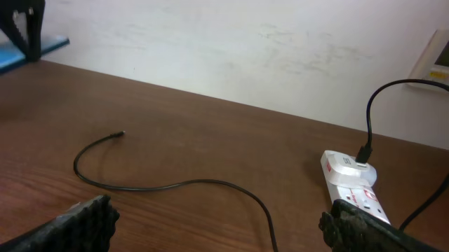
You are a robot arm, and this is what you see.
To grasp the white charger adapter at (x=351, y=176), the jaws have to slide right.
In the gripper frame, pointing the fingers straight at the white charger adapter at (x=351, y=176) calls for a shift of 19.2 centimeters to the right and 13.8 centimeters down.
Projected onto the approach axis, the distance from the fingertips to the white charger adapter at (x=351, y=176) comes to 20.6 centimeters.
